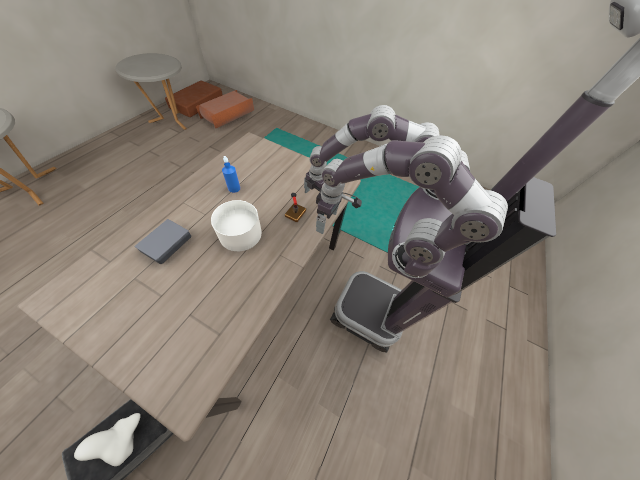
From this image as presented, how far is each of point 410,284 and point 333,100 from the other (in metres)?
2.468

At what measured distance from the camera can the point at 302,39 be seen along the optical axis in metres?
2.504

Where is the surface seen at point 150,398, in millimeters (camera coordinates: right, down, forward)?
(-556, 520, 768)

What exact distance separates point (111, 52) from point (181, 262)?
2881 millimetres

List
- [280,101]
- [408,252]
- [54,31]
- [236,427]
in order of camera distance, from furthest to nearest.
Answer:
[280,101] > [54,31] > [236,427] > [408,252]

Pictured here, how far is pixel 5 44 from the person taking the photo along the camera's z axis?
1838mm

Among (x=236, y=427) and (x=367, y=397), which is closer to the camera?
(x=236, y=427)

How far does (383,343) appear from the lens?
1451 mm

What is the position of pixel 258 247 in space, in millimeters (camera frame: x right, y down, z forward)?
(-292, 36, 1113)

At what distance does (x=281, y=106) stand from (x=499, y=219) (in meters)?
3.417

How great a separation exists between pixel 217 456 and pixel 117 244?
1230mm

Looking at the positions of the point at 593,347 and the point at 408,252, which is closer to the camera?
the point at 408,252

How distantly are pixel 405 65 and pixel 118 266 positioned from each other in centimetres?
273.9

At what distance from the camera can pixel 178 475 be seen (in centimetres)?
122.2

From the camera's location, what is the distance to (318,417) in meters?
1.404

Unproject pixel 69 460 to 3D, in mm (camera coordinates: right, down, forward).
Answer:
(-1138, 1002, 1064)

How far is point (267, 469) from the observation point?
4.143 ft

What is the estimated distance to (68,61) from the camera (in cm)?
217.1

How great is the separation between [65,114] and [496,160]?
437.2cm

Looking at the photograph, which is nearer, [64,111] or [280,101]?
[64,111]

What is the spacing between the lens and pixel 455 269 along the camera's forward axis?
74.9 cm

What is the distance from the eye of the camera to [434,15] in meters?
1.906

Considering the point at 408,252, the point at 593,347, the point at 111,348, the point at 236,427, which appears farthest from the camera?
the point at 593,347
